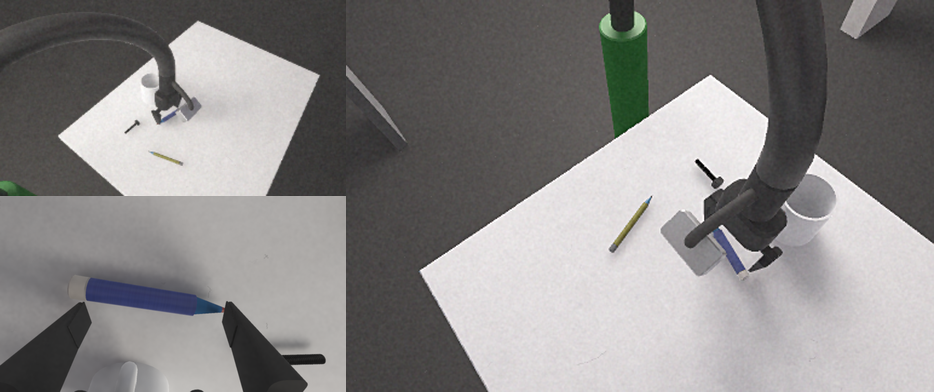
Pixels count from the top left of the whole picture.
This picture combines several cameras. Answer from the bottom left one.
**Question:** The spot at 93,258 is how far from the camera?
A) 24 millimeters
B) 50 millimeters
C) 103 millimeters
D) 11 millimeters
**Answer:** C

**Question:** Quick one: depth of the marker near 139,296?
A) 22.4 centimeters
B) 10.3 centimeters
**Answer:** B

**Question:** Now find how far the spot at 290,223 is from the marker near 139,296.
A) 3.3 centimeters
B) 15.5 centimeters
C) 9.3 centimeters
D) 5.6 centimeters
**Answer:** C

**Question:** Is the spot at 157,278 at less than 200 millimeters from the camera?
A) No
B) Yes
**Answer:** B

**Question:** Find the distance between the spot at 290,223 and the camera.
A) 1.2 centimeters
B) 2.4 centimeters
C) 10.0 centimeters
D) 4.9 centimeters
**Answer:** C

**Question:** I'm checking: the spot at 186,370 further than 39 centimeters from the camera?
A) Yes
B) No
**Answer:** B

